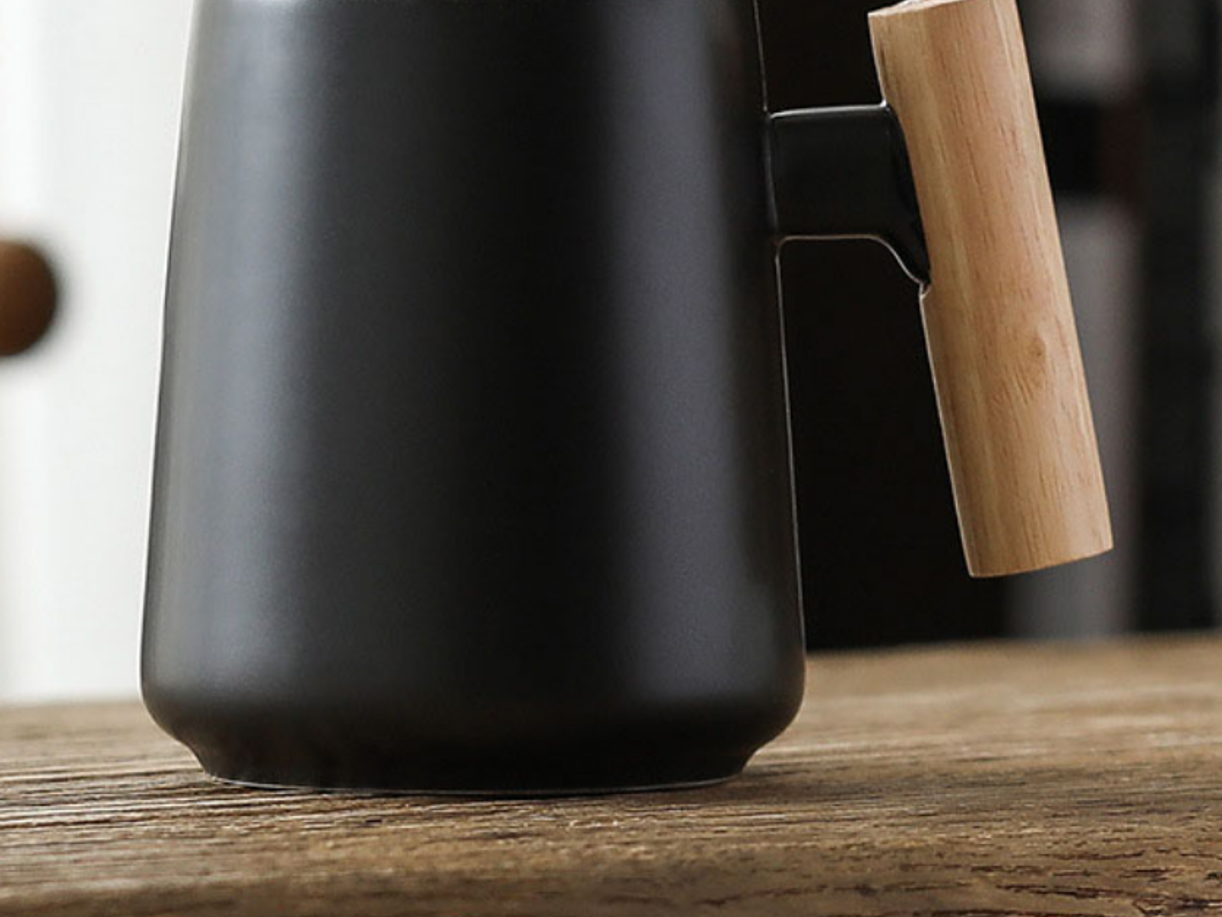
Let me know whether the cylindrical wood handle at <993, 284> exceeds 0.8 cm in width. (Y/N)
Y

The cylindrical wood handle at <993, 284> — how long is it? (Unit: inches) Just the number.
3

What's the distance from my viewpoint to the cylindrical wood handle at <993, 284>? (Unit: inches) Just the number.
23

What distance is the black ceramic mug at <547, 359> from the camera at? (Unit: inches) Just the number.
22

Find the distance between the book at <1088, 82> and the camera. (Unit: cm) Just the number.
114

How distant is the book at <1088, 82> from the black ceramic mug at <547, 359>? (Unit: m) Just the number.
0.60

